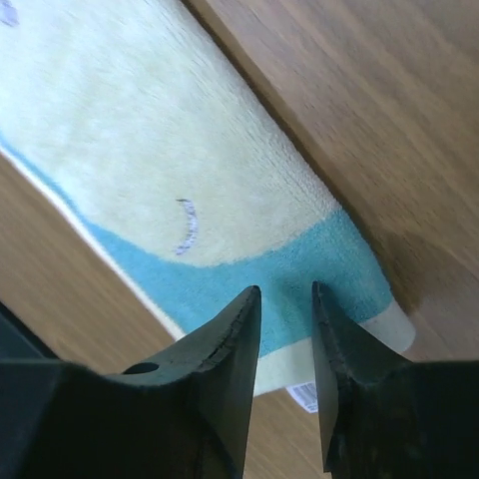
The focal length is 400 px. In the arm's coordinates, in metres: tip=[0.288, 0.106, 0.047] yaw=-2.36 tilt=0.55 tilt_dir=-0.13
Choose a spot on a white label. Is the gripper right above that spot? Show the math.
White label: pixel (304, 393)
Where the gripper would land: (298, 276)
Offset right in the picture ≈ 0.000 m
Offset up in the picture ≈ -0.072 m
Picture right, in the arm's axes = (cos(yaw), sin(yaw)) = (cos(-2.36), sin(-2.36)) = (-0.710, -0.704)
Picture up, in the arm's axes = (-sin(yaw), cos(yaw)) = (0.704, -0.710)
Move = offset right · picture right + offset up · picture up = 0.000 · (-0.710, -0.704) + (-0.072) · (0.704, -0.710) = (-0.051, 0.051) m
New position = tip + move = (0.288, 0.106) + (-0.051, 0.051) = (0.237, 0.157) m
Length of the move = √((-0.051)² + 0.051²) = 0.072 m
Lined up (within 0.02 m)? 0.072 ≥ 0.02, so no
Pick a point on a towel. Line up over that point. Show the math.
Towel: pixel (114, 102)
Where the gripper would land: (298, 276)
Offset right in the picture ≈ -0.077 m
Offset up in the picture ≈ 0.066 m
Picture right, in the arm's axes = (cos(yaw), sin(yaw)) = (cos(-2.36), sin(-2.36)) = (-0.710, -0.704)
Picture up, in the arm's axes = (-sin(yaw), cos(yaw)) = (0.704, -0.710)
Move = offset right · picture right + offset up · picture up = -0.077 · (-0.710, -0.704) + 0.066 · (0.704, -0.710) = (0.101, 0.007) m
New position = tip + move = (0.288, 0.106) + (0.101, 0.007) = (0.389, 0.113) m
Length of the move = √(0.101² + 0.007²) = 0.101 m
Lined up before moving (within 0.02 m)? 0.101 ≥ 0.02, so no
